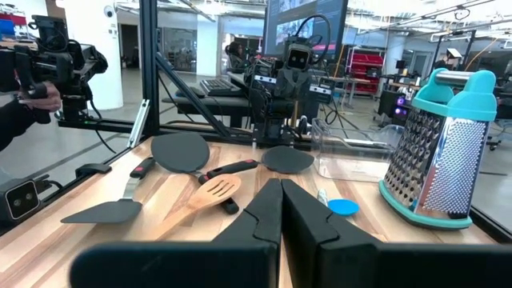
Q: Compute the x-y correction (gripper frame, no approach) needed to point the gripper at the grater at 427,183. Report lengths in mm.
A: 265 millimeters to the right, then 150 millimeters down
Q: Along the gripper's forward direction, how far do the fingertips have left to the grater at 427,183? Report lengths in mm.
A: 275 millimeters
